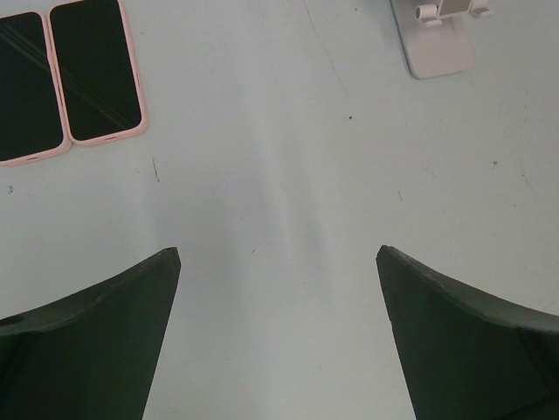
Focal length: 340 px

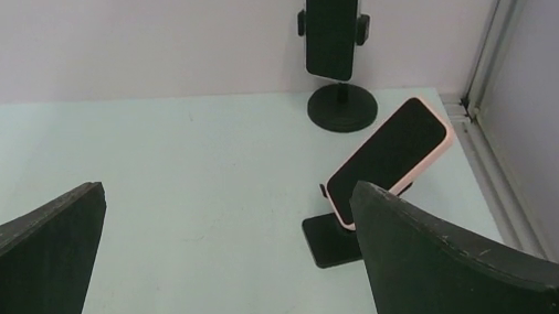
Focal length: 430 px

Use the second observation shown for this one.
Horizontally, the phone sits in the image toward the right.
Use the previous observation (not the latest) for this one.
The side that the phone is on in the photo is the left.
